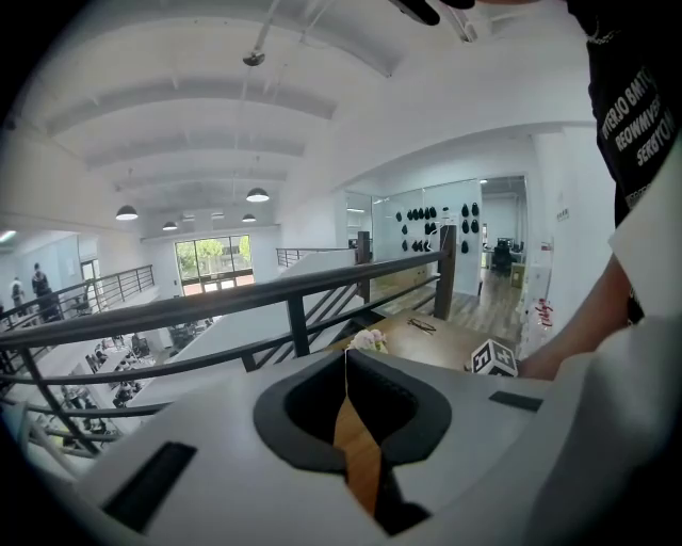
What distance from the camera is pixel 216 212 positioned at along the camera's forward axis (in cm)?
444.5

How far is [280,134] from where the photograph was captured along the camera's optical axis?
287.7 cm

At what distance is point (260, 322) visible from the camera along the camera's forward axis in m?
1.838

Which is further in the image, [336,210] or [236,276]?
[236,276]

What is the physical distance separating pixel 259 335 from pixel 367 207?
398.4 centimetres

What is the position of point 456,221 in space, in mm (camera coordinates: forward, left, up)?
(2863, -2360, 1056)

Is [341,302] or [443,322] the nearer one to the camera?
[443,322]

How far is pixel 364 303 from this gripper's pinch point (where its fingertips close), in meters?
2.766

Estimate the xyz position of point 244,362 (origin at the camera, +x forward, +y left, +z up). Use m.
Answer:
(1.635, 1.203, -1.102)

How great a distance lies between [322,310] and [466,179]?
3639 millimetres

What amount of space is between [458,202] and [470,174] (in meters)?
0.607

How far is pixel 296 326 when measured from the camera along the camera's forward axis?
610mm

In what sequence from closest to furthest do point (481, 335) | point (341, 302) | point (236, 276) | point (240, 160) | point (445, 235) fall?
1. point (481, 335)
2. point (445, 235)
3. point (341, 302)
4. point (240, 160)
5. point (236, 276)

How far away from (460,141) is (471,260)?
2.383m

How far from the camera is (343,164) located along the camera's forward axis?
2558mm

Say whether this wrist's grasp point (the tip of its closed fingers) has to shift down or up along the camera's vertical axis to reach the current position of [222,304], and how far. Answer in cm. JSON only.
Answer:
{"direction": "down", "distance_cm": 5.1}

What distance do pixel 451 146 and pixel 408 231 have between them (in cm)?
262.2

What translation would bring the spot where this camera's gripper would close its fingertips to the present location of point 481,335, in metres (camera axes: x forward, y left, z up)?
(0.450, -0.607, -0.230)

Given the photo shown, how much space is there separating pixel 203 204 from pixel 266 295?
19.743ft

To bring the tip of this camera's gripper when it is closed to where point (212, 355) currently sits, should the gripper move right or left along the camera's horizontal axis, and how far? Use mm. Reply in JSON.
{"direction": "left", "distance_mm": 473}

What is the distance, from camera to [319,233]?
12.948 ft

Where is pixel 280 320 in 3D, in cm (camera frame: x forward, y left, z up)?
(196.4, 80.8, -63.1)

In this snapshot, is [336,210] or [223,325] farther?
[336,210]

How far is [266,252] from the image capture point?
5965mm

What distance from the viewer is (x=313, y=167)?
10.954ft

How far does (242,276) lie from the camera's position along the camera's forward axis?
19.852 feet

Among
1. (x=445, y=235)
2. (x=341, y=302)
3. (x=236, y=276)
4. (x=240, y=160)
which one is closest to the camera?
(x=445, y=235)
